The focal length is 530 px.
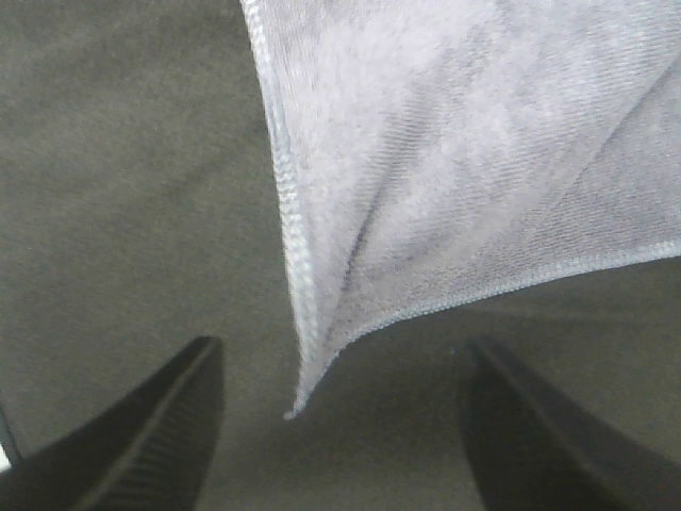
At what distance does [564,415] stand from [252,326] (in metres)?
0.138

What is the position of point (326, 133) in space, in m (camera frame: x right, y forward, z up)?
(-0.005, 0.193, 0.038)

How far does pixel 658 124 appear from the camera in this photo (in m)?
0.193

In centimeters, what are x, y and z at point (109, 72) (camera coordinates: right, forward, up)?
(-8.5, 19.8, 6.1)

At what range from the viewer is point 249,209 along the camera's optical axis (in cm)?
20.0

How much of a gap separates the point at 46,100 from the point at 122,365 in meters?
0.103

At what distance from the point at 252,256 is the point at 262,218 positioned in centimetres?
1.5

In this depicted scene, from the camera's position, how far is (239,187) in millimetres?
199

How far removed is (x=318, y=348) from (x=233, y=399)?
38 mm

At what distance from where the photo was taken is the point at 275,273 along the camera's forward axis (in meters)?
0.201

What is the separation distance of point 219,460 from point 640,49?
0.704ft

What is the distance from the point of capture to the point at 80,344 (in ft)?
0.670

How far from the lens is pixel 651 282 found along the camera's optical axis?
20.1 centimetres

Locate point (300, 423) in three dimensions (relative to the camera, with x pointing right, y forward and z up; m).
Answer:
(-0.015, 0.205, -0.071)

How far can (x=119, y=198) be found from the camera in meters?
0.200

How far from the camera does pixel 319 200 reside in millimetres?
193

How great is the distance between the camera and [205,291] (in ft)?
0.663

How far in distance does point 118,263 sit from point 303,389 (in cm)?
8.5
